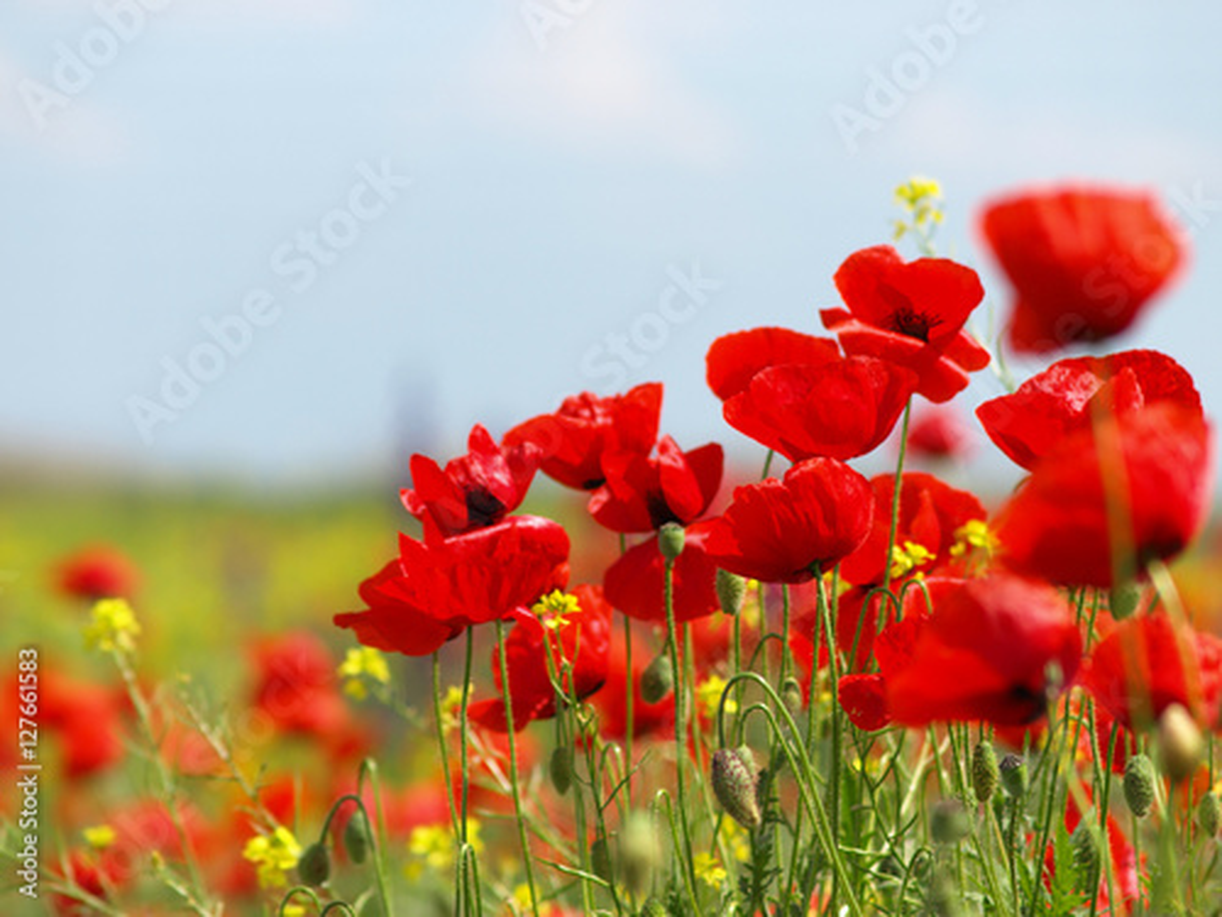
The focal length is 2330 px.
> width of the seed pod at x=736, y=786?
Just about 0.5 inches.
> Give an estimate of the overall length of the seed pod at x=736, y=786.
I'd say 0.8 inches.
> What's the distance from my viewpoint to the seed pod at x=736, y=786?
It's roughly 23.3 inches from the lens.
